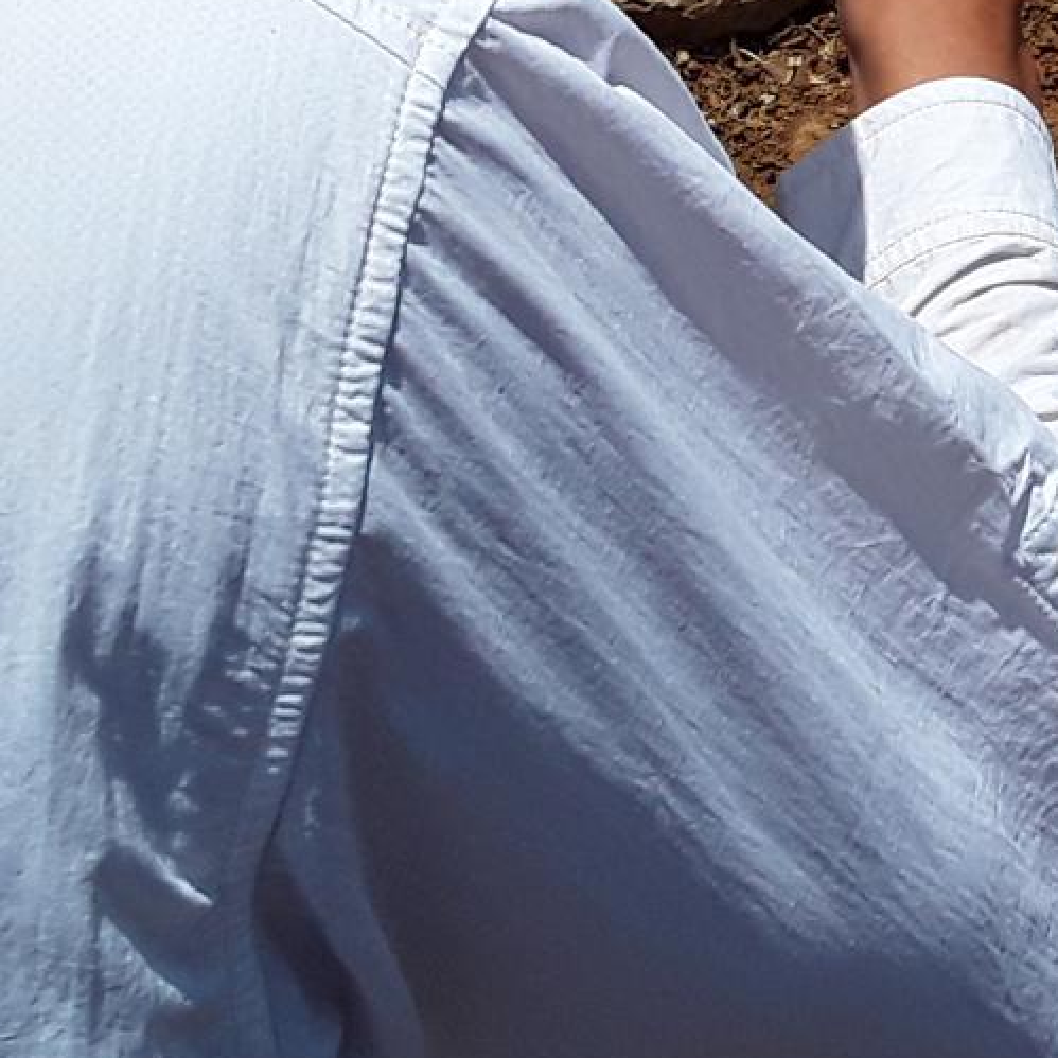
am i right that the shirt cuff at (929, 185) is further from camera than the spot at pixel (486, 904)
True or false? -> true
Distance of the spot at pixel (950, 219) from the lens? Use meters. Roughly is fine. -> 0.84
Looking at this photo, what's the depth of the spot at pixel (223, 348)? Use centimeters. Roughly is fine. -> 58
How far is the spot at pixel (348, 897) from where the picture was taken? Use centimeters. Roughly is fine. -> 61
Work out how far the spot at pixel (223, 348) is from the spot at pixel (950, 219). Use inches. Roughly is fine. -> 12
